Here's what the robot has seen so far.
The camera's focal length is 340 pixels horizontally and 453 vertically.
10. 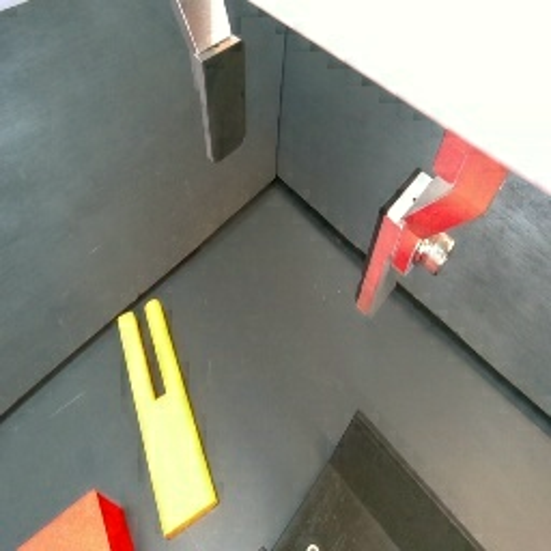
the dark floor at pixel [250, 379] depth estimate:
30.1cm.
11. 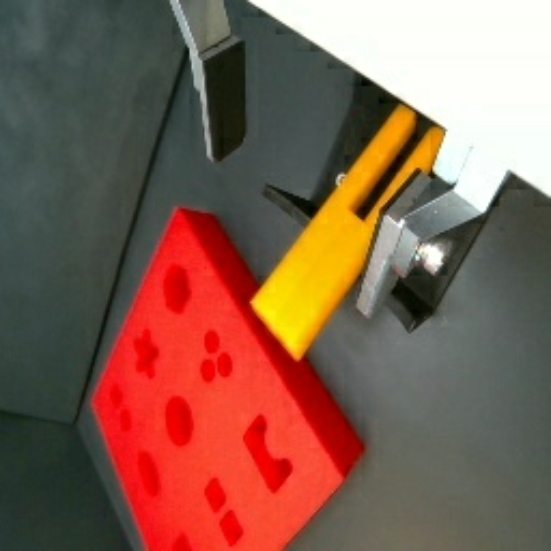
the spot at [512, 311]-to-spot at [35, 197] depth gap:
18.3cm.
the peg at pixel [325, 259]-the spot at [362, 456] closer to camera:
The peg at pixel [325, 259].
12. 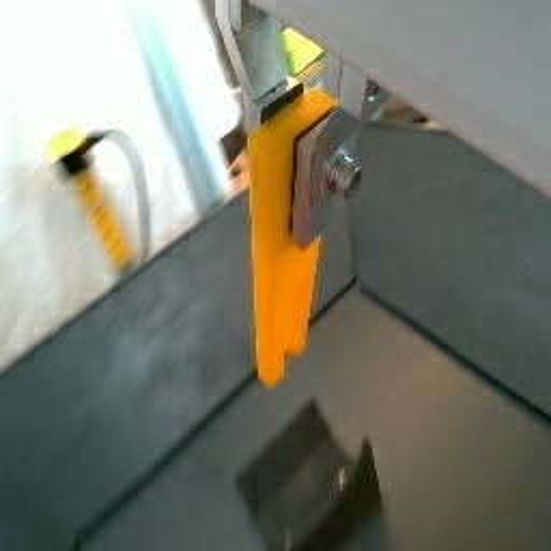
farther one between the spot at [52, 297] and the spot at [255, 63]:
The spot at [52, 297].
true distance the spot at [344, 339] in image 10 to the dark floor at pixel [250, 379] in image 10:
9.4cm.
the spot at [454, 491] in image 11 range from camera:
23.8cm.
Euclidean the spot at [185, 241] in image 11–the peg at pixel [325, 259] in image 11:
15.7cm.
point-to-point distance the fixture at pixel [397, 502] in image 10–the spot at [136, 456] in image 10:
20.0cm.
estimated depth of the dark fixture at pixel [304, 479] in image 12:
38.7cm.
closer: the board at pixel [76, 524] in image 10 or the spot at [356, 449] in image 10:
The board at pixel [76, 524] in image 10.
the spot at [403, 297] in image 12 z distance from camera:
49.5cm.
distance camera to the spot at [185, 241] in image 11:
31.5cm.
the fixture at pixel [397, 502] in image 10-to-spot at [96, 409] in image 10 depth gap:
5.3cm.
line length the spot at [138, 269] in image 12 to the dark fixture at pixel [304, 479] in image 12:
34.2cm.
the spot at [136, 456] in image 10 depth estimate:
27.0cm.
